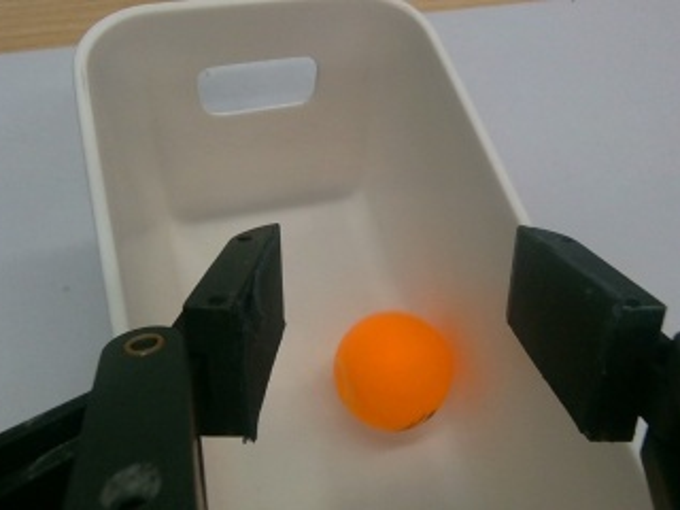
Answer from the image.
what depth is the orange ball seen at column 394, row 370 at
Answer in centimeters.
approx. 16.2 cm
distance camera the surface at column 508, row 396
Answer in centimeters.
approx. 14.3 cm
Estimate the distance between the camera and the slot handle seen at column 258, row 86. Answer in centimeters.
approx. 25.2 cm
